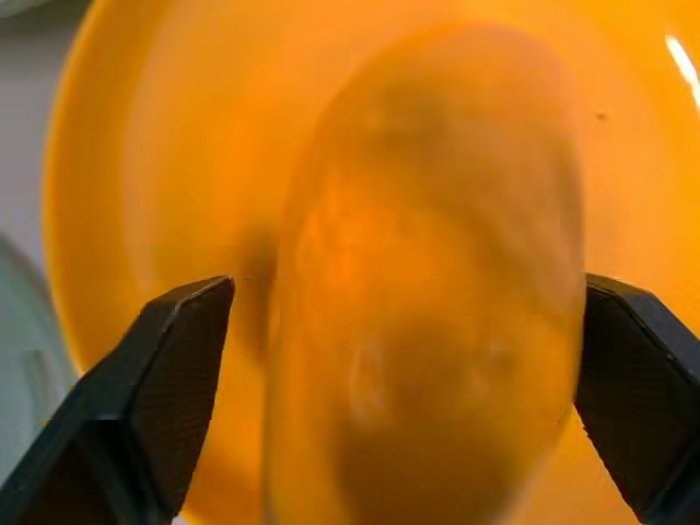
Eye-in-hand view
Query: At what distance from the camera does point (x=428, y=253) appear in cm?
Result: Roughly 7 cm from the viewpoint.
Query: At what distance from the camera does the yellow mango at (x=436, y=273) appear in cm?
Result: Roughly 7 cm from the viewpoint.
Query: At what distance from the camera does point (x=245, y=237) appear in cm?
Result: Roughly 11 cm from the viewpoint.
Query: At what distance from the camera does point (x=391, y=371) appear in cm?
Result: Roughly 7 cm from the viewpoint.
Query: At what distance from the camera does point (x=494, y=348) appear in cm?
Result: Roughly 7 cm from the viewpoint.
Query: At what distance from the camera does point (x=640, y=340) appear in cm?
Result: Roughly 7 cm from the viewpoint.
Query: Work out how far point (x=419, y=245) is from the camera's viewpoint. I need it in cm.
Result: I'd estimate 7 cm.
